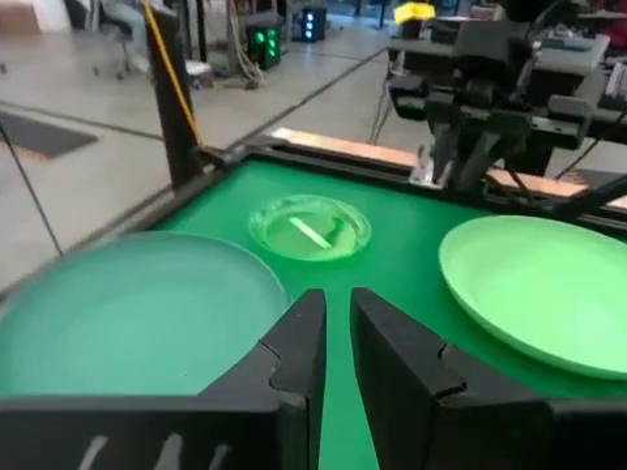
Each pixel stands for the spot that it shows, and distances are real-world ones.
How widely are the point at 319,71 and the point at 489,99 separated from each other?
4885 millimetres

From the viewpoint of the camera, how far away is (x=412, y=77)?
17.61 inches

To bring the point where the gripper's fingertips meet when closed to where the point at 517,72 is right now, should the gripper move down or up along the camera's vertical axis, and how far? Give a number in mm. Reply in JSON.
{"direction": "up", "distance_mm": 175}

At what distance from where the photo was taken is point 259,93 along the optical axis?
162.04 inches

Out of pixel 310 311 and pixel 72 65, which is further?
pixel 72 65

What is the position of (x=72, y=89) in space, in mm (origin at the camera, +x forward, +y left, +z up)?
(4009, 2356, 1423)

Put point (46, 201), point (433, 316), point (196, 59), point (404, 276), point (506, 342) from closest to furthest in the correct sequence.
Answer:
point (506, 342) < point (433, 316) < point (404, 276) < point (46, 201) < point (196, 59)

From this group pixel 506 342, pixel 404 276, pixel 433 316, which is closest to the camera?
pixel 506 342

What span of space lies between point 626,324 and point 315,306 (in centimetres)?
49.6

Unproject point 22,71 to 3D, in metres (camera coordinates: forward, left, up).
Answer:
(4.390, 3.135, 1.768)

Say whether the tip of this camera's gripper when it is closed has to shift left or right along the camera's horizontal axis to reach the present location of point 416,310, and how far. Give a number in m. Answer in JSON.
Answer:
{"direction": "right", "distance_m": 0.104}

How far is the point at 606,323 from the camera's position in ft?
1.497

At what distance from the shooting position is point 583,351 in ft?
1.366

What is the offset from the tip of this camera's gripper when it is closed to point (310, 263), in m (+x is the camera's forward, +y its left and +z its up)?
(0.406, 0.010, -0.014)

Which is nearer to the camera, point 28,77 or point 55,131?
point 55,131

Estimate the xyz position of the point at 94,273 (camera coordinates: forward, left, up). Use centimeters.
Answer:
(42.4, 22.6, -4.0)

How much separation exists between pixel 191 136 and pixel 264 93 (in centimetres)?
261.4

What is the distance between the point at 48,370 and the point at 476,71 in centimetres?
45.9

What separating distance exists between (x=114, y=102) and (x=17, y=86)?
1123mm

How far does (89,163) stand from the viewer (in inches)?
106.05

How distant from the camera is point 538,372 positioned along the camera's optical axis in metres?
0.396

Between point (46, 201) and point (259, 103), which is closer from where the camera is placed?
point (46, 201)

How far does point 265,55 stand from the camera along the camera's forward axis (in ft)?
15.986

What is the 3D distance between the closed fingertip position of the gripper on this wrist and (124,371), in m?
0.308

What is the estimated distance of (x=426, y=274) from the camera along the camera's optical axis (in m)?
0.511

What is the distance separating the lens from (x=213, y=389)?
5.9 cm

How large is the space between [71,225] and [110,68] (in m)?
3.387
